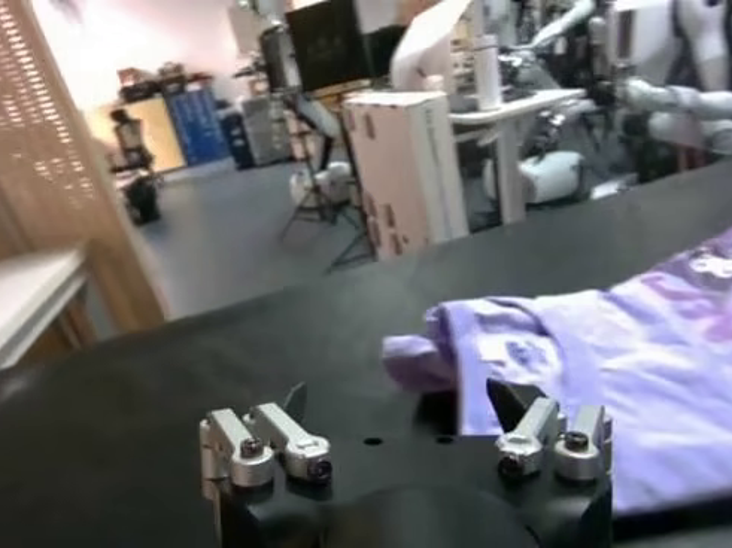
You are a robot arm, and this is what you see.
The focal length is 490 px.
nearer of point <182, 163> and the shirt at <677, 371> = The shirt at <677, 371>
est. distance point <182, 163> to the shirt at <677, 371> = 7.03 meters
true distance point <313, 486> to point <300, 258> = 2.87 meters
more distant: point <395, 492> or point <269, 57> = Point <269, 57>
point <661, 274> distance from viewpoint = 0.33 meters
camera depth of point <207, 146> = 6.64 meters
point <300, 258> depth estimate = 2.99 meters
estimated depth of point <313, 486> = 0.15 meters
